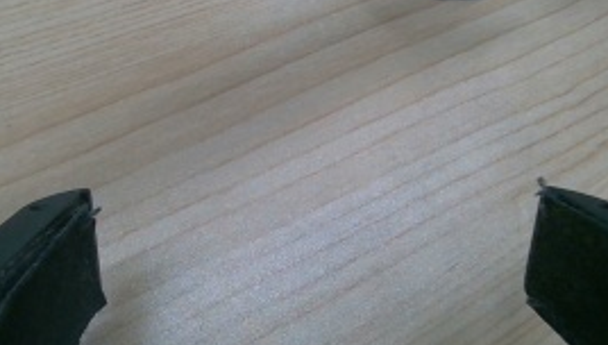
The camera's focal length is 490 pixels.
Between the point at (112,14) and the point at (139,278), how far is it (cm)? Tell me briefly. Around 8.2 centimeters.
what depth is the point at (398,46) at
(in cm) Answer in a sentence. The depth is 15.3 centimeters.
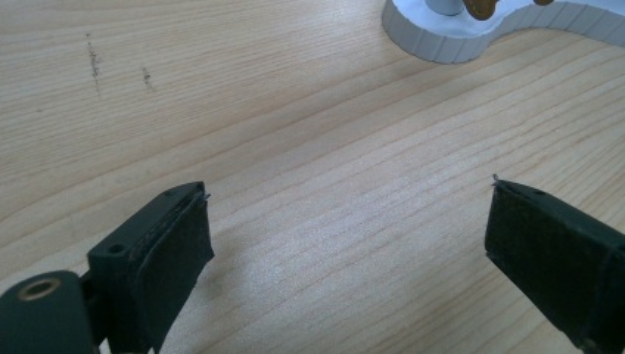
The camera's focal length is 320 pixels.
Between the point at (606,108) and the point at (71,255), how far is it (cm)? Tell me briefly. Around 23.8 centimeters.
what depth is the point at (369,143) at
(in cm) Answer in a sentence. The depth is 13.7 centimeters.
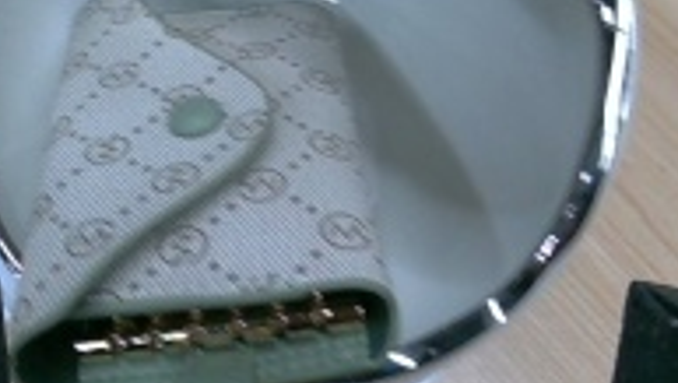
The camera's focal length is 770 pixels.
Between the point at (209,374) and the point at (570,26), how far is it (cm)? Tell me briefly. Around 8.3 centimeters.
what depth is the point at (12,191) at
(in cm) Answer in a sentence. The depth is 15.2 centimeters.
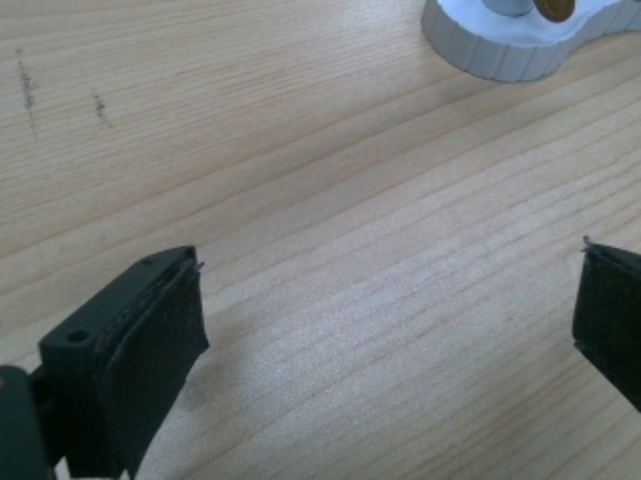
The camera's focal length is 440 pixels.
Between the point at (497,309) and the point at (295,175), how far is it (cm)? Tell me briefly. Around 7.2 centimeters.
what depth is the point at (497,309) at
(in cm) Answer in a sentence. The depth is 11.9 centimeters.
